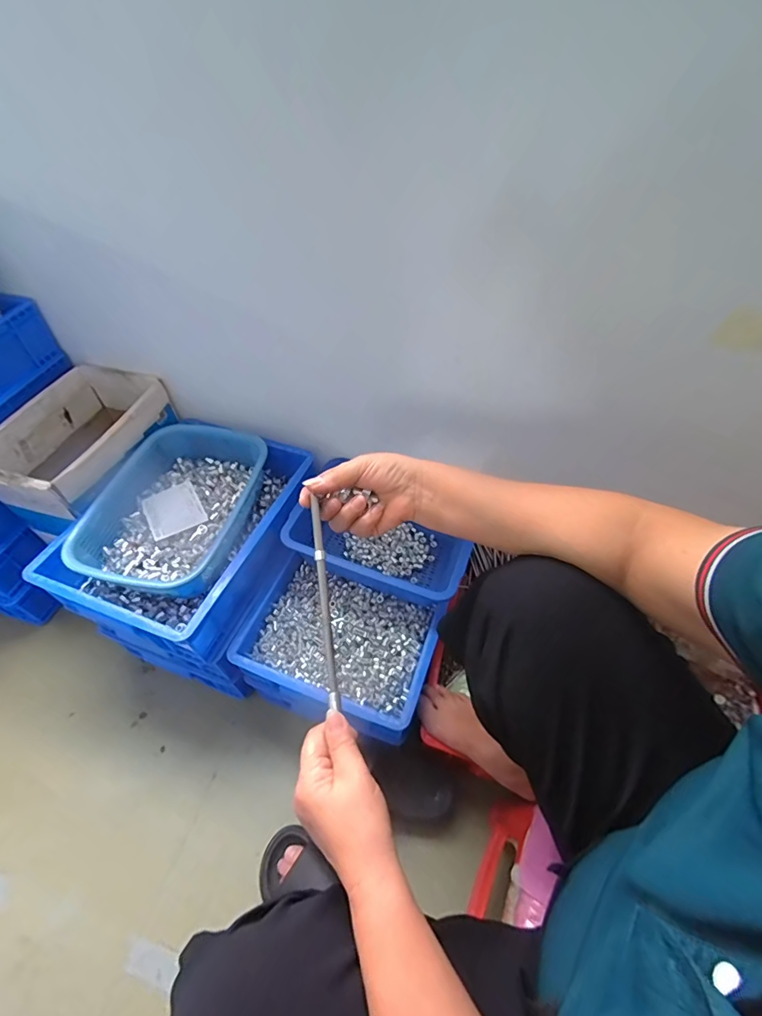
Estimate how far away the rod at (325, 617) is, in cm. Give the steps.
Edge pixels: (314, 496), (335, 711)
Physical size: about 20.1 cm
Size in the image = sqrt((335 - 314)^2 + (711 - 496)^2) = 216 px
Focal length: about 440 px
Depth = focal length * physical size / size in the image = 440 * 20.1 / 216 = 40.9 cm
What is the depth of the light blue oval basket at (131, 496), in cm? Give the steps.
Edge pixels: (206, 424), (129, 587)
Physical size: about 31.9 cm
Size in the image = sqrt((206 - 129)^2 + (587 - 424)^2) = 180 px
Depth = focal length * physical size / size in the image = 440 * 31.9 / 180 = 78.0 cm
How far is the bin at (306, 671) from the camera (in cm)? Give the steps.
Edge pixels: (241, 627), (424, 682)
Physical size: about 33.2 cm
Size in the image = sqrt((424 - 241)^2 + (682 - 627)^2) = 191 px
Depth = focal length * physical size / size in the image = 440 * 33.2 / 191 = 76.5 cm
